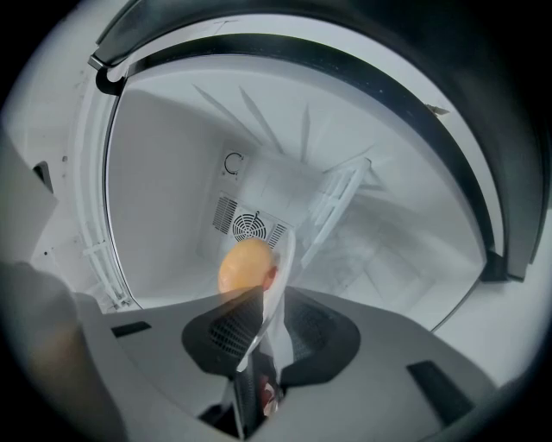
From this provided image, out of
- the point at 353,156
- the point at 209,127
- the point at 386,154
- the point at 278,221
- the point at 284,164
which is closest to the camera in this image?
the point at 386,154

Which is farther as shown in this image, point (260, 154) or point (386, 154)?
point (260, 154)

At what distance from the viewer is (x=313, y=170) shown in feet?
0.70

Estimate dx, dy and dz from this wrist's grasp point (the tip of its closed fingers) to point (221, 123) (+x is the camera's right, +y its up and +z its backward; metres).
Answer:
(-0.061, 0.185, -0.037)

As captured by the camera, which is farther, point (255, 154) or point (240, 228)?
point (240, 228)

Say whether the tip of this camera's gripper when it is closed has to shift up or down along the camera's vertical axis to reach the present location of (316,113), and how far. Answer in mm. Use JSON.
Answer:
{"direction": "up", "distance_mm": 110}

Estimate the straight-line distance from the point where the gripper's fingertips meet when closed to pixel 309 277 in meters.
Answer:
0.23

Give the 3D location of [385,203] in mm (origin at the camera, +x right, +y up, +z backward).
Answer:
(144, 23, -134)

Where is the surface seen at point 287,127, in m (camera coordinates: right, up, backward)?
(0.012, 0.074, -0.090)

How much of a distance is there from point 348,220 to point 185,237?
0.37m

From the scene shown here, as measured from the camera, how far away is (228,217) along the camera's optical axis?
0.979ft

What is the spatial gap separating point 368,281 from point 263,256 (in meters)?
0.21

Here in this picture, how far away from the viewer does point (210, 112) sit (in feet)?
0.36

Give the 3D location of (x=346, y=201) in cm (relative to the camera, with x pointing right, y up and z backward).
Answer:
(5.1, 1.4, -8.3)

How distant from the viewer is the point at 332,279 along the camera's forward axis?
0.29 m

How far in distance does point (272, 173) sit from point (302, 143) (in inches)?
5.55

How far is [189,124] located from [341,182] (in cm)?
21.6

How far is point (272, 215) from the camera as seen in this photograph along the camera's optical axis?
27.4 centimetres

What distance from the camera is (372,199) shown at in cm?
16.7

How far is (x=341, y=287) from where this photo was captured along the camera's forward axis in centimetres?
26.3

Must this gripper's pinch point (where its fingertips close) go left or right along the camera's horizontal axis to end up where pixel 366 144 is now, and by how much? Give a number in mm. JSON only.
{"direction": "right", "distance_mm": 60}

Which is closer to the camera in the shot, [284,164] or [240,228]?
[284,164]

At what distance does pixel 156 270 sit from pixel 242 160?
0.30m

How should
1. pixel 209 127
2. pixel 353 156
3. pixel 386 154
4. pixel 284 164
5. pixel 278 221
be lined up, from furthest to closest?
pixel 278 221, pixel 284 164, pixel 209 127, pixel 353 156, pixel 386 154

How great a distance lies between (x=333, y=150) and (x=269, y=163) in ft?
0.56

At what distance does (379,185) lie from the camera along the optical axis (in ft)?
0.32

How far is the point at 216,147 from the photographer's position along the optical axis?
0.754 ft
